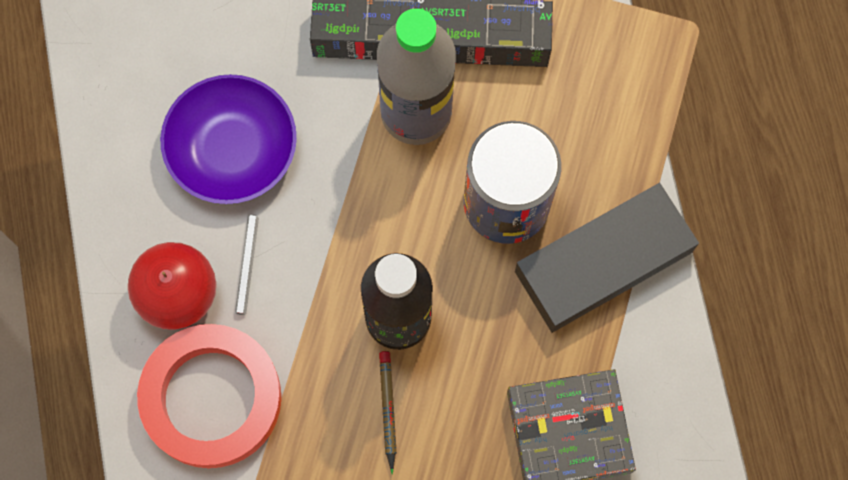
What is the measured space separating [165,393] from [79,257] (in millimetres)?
140

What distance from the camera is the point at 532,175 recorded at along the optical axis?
1173mm

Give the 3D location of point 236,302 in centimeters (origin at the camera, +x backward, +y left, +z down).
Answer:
(-125.4, 15.6, 5.2)

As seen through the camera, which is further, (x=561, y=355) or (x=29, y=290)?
(x=29, y=290)

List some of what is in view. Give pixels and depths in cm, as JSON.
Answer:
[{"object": "box", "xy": [463, 20], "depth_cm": 128.1}, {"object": "pen", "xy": [388, 408], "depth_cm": 122.6}]

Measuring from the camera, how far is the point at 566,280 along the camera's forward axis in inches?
48.44

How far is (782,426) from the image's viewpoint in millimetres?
2176

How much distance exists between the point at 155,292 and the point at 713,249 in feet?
4.038

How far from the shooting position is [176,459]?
47.99 inches

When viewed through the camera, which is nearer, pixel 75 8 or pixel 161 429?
pixel 161 429

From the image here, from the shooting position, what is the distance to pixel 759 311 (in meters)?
2.220

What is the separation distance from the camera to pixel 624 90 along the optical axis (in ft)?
4.292

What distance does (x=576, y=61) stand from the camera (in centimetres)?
131.5

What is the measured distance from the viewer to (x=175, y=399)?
1.238m

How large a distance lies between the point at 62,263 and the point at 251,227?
1.043m

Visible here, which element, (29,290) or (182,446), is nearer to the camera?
(182,446)

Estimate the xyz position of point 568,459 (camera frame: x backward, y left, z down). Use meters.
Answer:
(-1.198, -0.115, 0.175)

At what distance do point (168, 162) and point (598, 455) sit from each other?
1.413 ft
